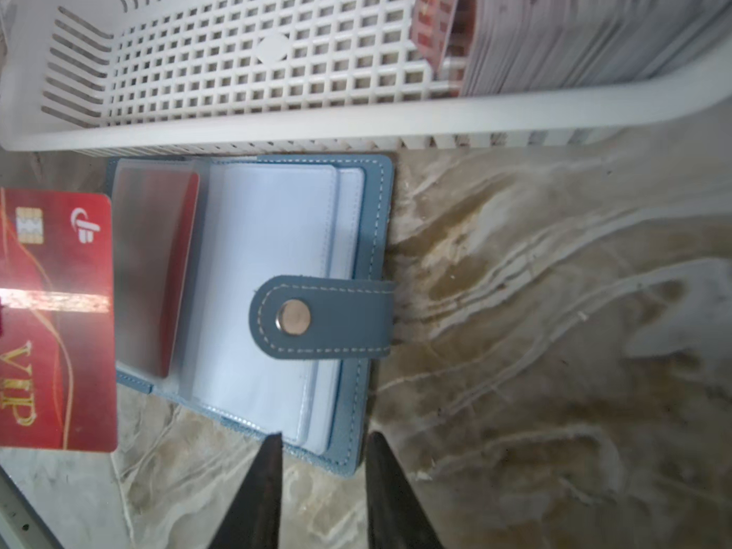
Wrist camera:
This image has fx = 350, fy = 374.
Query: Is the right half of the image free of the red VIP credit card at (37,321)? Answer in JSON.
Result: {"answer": "yes"}
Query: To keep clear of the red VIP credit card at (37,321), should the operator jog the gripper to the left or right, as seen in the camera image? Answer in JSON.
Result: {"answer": "right"}
